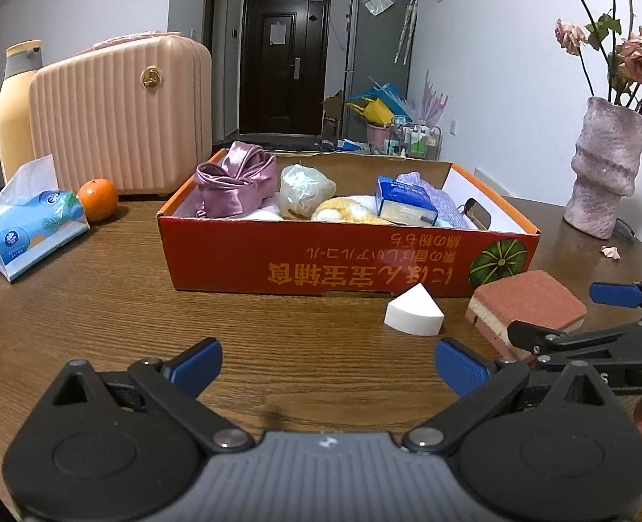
What depth would a depth sensor at the camera report for the point at (x=209, y=45)?
Answer: Roughly 303.6 centimeters.
What depth would a depth sensor at the camera report for the point at (x=502, y=168)?
Answer: Roughly 116.8 centimeters.
What depth would a depth sensor at the camera report for the point at (x=613, y=245)?
Answer: Roughly 42.5 centimeters.
What depth would a depth sensor at the camera report for the point at (x=488, y=398)?
Answer: Roughly 7.1 centimeters.
